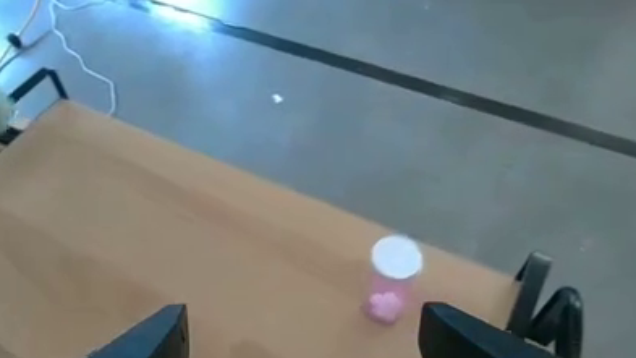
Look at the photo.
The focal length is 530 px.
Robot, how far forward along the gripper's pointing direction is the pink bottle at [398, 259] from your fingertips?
15.7 cm
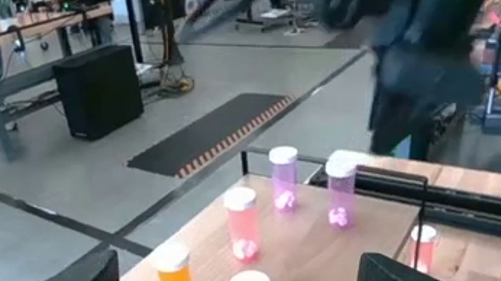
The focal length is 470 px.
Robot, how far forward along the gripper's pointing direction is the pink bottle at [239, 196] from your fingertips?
27.5 cm
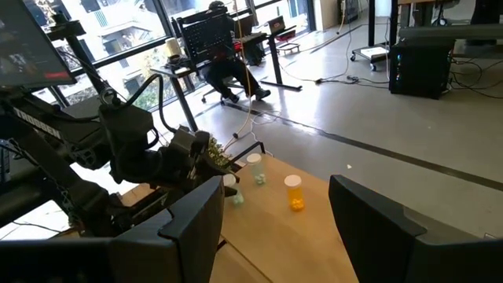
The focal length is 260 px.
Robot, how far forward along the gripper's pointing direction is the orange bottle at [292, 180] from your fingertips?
25.8 cm
